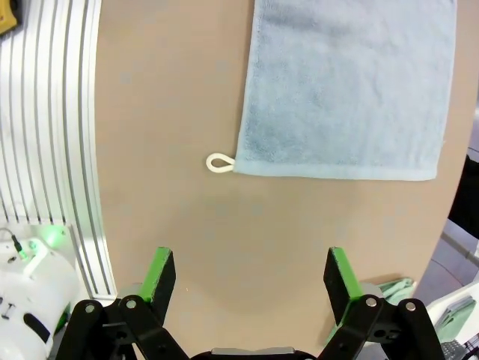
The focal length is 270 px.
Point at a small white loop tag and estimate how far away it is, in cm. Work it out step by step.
Pixel: (215, 157)
Endpoints: (206, 163), (234, 163)
Span in pixels = 234 − 206 = 28 px
True span ≈ 3.2 cm
Depth = focal length × true span ÷ span in pixels = 270 × 3.2 ÷ 28 = 30.9 cm
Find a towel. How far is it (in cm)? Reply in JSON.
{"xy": [348, 79], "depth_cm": 29.5}
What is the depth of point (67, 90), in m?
0.356
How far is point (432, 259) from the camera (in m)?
1.822
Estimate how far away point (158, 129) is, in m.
0.279
